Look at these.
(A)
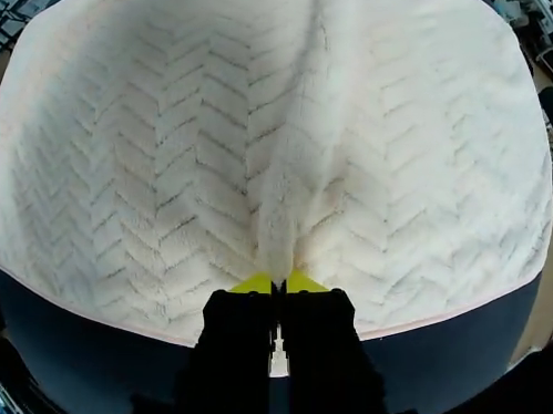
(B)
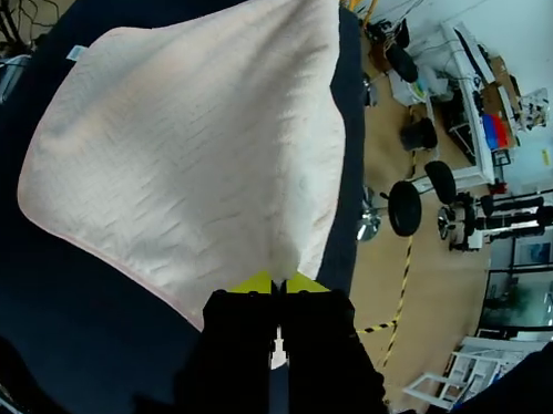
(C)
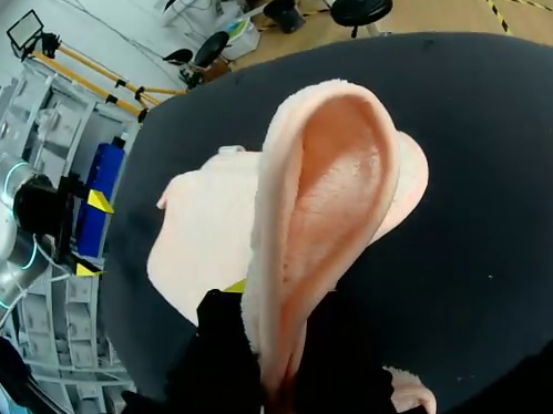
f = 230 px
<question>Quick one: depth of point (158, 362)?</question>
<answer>roughly 28.9 cm</answer>
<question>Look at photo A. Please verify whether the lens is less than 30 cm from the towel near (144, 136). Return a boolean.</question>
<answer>true</answer>
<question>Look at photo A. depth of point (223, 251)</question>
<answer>roughly 11.1 cm</answer>
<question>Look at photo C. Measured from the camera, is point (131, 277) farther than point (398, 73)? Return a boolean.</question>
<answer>true</answer>
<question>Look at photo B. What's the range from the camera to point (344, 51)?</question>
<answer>roughly 43.5 cm</answer>
